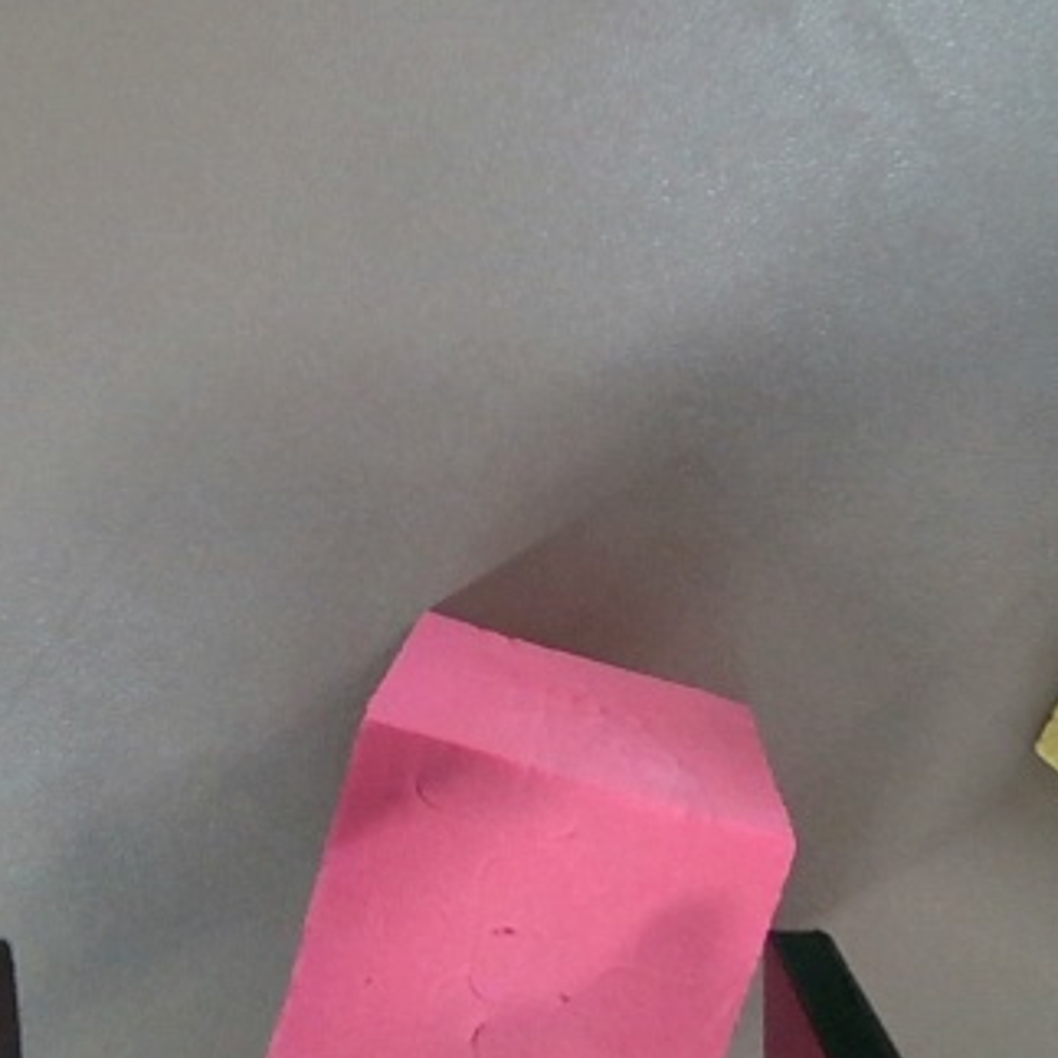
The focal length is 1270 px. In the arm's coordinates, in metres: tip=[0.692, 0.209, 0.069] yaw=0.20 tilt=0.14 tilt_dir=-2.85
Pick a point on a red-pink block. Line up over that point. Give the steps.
Red-pink block: pixel (558, 850)
Spot straight below the gripper: (411, 912)
Error right in the picture ≈ 0.020 m
Error up in the picture ≈ 0.010 m
Picture right, in the arm's axes = (cos(yaw), sin(yaw)) = (cos(0.20), sin(0.20)) = (0.980, 0.199)
Picture up, in the arm's axes = (-sin(yaw), cos(yaw)) = (-0.199, 0.980)
Move = error right * picture right + error up * picture up = 0.020 * (0.980, 0.199) + 0.010 * (-0.199, 0.980) = (0.018, 0.014) m
Target = tip + move = (0.692, 0.209) + (0.018, 0.014) = (0.710, 0.223) m
Distance to move = sqrt(0.018^2 + 0.014^2) = 0.023 m
Lined up before the move (within 0.02 m)? 0.023 >= 0.02, so no
